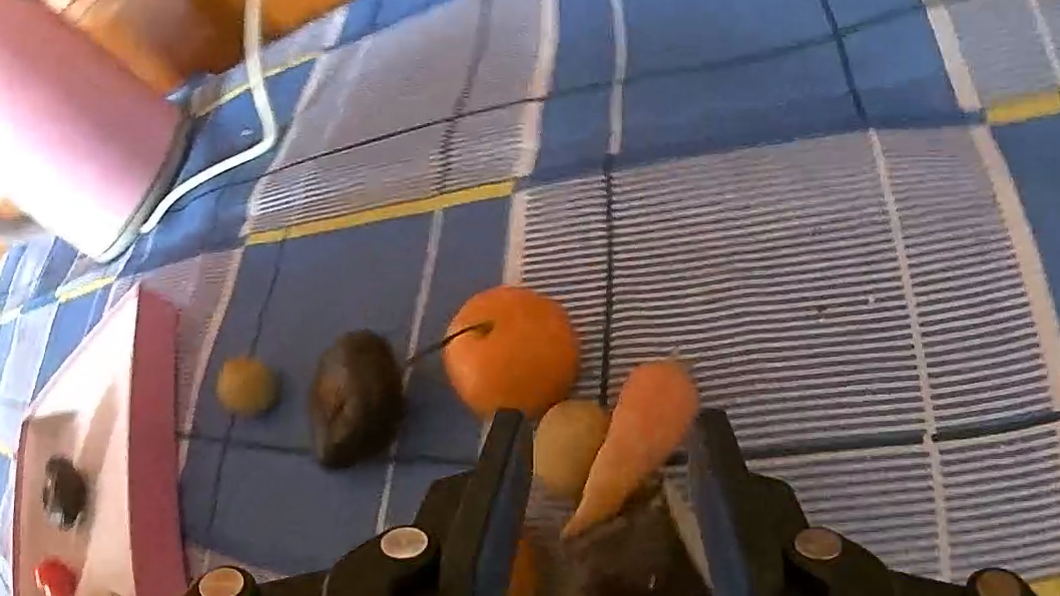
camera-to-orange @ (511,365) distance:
0.171 m
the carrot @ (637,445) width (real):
0.016 m
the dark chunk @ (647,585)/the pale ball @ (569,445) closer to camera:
the dark chunk
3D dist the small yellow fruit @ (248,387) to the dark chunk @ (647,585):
0.181 m
